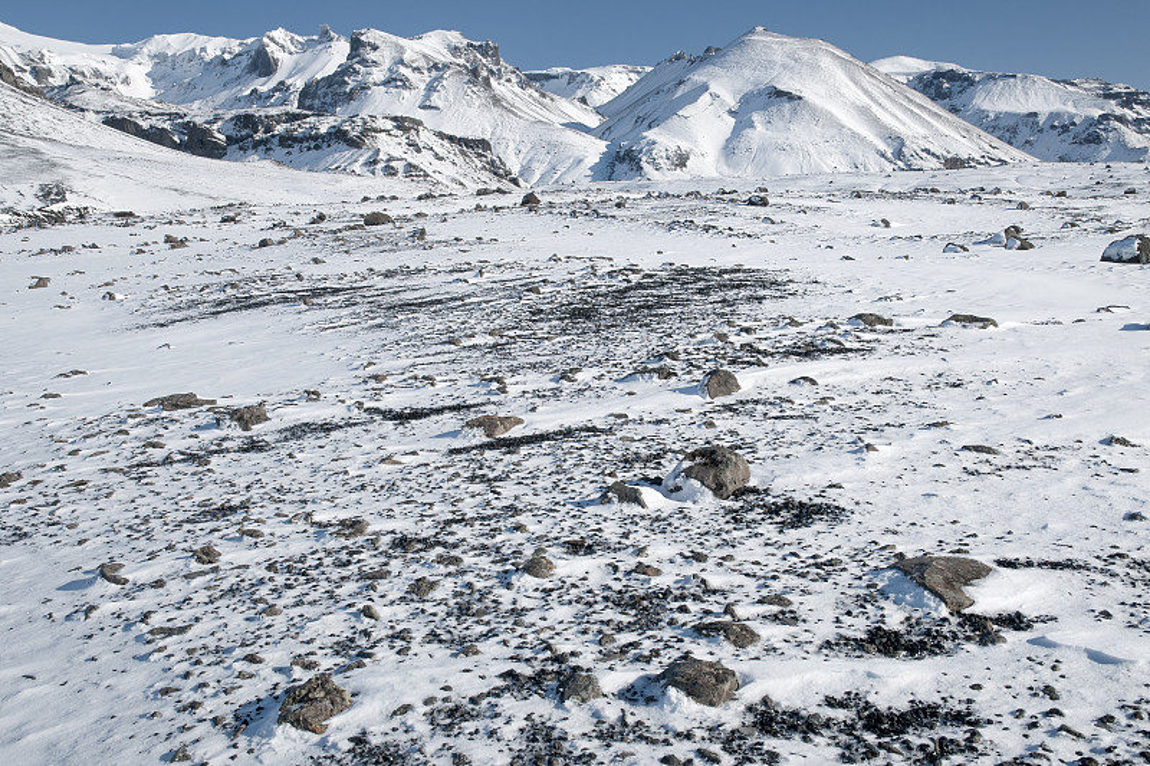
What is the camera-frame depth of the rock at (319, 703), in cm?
348.4
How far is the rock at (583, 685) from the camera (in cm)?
352.7
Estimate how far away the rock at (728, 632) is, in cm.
393.8
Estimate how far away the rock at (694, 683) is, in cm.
348.2
